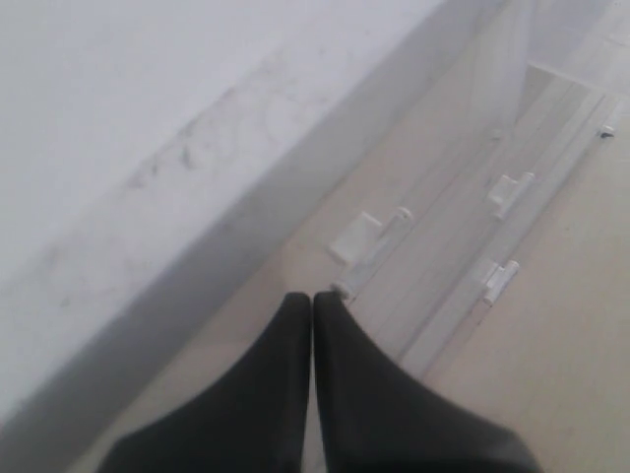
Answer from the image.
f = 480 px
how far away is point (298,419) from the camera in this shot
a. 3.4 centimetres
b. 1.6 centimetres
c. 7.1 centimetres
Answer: c
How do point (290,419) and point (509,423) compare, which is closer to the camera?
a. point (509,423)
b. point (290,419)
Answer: b
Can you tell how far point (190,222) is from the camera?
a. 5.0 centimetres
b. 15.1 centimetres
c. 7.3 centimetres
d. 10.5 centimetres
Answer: c
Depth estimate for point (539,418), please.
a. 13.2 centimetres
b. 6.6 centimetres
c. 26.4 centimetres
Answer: c
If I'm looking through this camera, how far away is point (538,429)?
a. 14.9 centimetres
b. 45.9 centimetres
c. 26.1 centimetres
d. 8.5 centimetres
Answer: c
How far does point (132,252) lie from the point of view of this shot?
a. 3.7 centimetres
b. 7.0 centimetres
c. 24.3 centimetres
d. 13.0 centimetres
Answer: b
